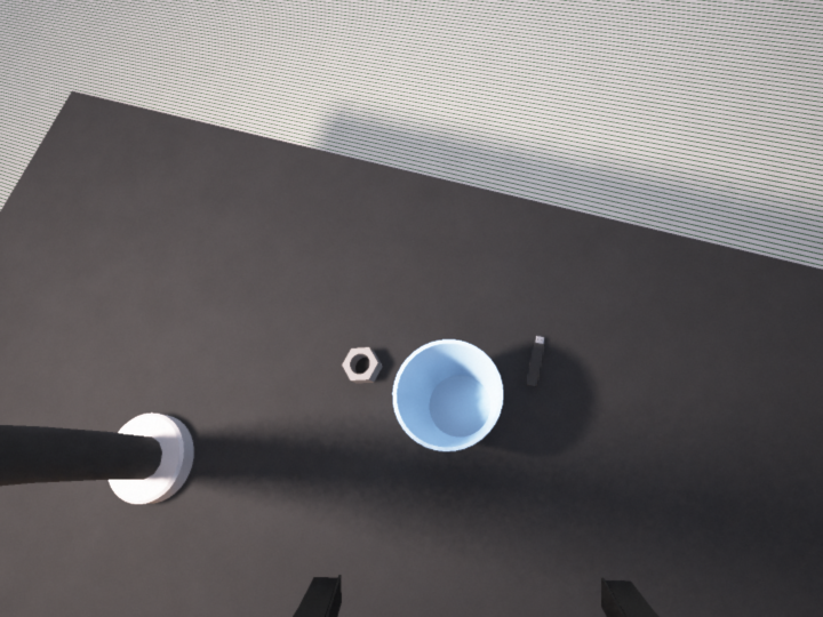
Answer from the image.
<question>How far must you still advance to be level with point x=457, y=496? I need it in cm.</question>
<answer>33.7 cm</answer>
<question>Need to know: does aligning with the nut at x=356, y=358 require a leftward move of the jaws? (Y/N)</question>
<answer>Y</answer>
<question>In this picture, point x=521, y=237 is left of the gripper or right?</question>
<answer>right</answer>
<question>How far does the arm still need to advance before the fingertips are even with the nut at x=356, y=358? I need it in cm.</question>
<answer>39.3 cm</answer>
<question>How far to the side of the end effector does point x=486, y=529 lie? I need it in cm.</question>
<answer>right by 3.7 cm</answer>
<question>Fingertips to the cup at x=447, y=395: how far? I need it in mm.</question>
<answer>367 mm</answer>
